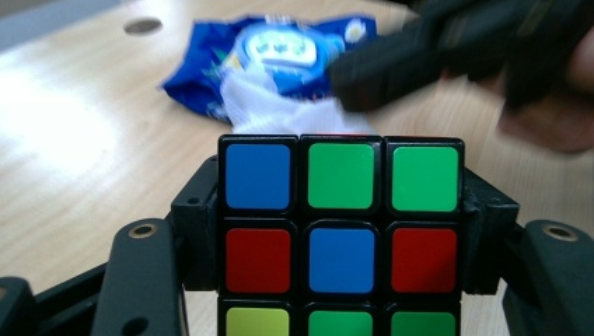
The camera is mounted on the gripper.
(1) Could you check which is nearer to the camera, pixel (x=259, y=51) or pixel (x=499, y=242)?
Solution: pixel (x=499, y=242)
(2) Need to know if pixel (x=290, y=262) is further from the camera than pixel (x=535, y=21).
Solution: no
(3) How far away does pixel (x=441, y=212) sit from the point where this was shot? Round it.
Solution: 0.07 meters
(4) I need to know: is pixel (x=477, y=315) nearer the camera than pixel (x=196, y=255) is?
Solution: no
